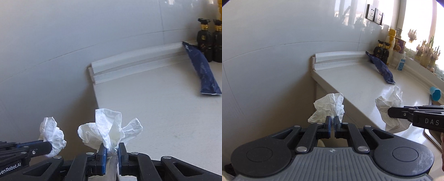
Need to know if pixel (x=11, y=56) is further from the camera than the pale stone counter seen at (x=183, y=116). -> Yes.
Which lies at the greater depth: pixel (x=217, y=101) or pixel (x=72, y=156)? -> Pixel (x=72, y=156).
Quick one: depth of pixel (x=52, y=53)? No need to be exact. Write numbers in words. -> Forty-one centimetres.
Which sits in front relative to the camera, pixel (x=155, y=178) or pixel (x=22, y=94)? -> Pixel (x=155, y=178).
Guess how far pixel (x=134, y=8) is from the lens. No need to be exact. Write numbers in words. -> Forty centimetres.
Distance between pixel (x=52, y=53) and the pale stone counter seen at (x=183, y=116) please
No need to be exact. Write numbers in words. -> Thirty-eight centimetres.
